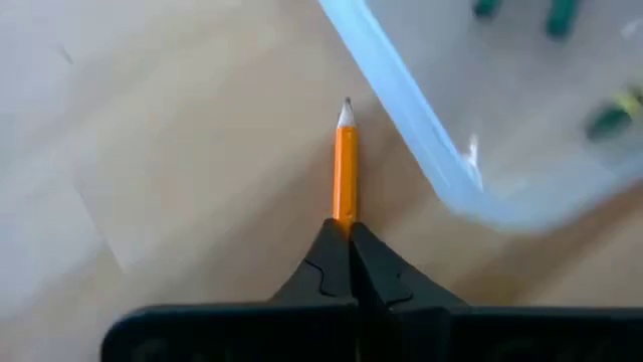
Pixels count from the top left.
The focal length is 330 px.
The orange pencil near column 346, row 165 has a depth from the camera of 10 centimetres.
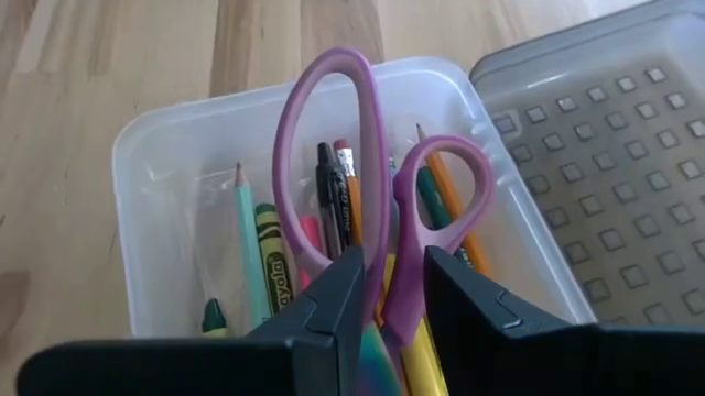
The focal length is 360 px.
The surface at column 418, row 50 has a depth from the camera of 18 centimetres.
